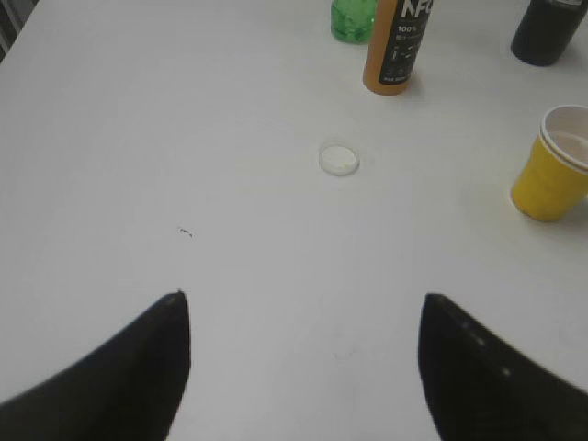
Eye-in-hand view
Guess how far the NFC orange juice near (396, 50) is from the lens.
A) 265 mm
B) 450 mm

B)

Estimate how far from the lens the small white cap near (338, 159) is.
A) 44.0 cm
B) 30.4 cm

A)

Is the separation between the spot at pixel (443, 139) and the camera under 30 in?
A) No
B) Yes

B)

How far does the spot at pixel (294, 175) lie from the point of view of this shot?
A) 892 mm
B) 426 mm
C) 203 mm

B)

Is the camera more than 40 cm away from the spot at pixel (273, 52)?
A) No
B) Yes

B)

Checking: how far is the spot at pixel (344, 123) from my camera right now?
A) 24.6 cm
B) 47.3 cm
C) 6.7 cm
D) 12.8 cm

B)

